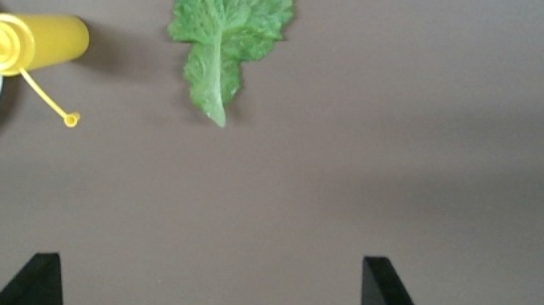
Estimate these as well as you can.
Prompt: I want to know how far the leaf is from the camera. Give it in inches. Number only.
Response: 20.0

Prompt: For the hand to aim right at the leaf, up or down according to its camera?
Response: up

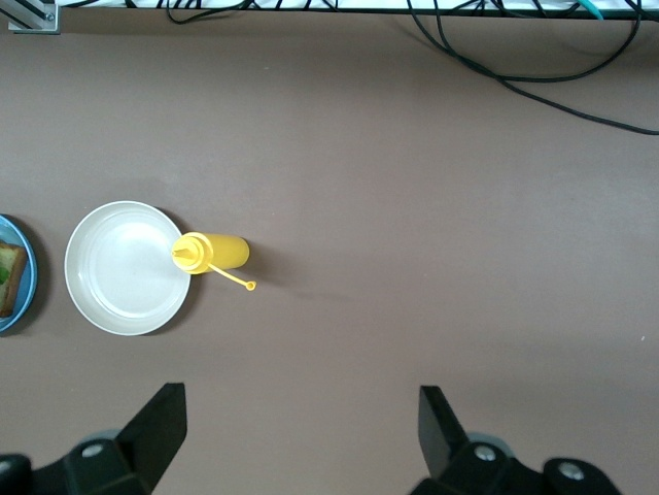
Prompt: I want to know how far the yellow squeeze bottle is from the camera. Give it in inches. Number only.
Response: 17.3

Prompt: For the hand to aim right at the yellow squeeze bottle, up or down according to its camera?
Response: up

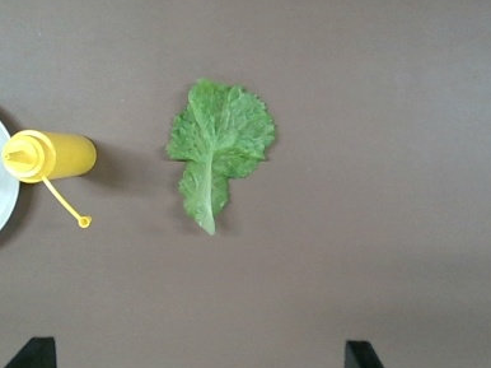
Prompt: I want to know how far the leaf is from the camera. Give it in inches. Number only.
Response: 22.2

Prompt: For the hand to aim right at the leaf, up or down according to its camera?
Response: up

